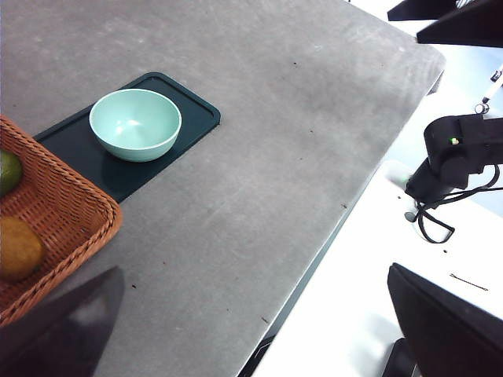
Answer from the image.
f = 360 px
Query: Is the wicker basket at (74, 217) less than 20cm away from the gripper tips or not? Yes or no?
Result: no
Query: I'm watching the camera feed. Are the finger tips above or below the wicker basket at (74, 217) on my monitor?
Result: below
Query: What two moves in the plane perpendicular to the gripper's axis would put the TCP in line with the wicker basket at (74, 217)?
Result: 22.6cm left and 11.6cm down
